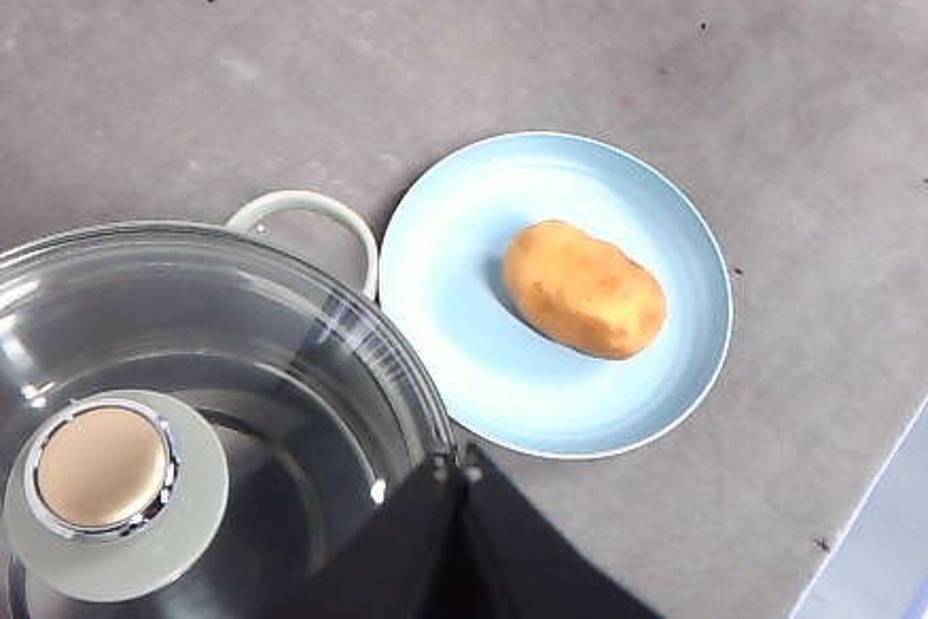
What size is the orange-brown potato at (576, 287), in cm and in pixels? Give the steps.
Physical size ≈ 9.2 cm
Opposite edges: (505, 252), (660, 330)
Apparent size = √((660 - 505)² + (330 - 252)²) = 174 px
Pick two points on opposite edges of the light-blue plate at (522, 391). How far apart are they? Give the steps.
Physical size ≈ 20.1 cm
Opposite edges: (468, 146), (653, 437)
Apparent size = √((653 - 468)² + (437 - 146)²) = 345 px
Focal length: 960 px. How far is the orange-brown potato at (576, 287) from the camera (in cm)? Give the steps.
Depth = focal length · physical size / apparent size = 960 · 9.2 / 174 = 50.8 cm
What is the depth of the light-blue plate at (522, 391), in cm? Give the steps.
Depth = focal length · physical size / apparent size = 960 · 20.1 / 345 = 55.9 cm
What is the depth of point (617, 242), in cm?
57.2
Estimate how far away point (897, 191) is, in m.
0.619
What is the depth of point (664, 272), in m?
0.567
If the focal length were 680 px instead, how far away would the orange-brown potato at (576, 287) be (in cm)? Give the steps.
Depth = focal length · physical size / apparent size = 680 · 9.2 / 174 = 36.0 cm
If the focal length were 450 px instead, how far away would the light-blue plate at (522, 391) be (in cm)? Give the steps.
Depth = focal length · physical size / apparent size = 450 · 20.1 / 345 = 26.2 cm
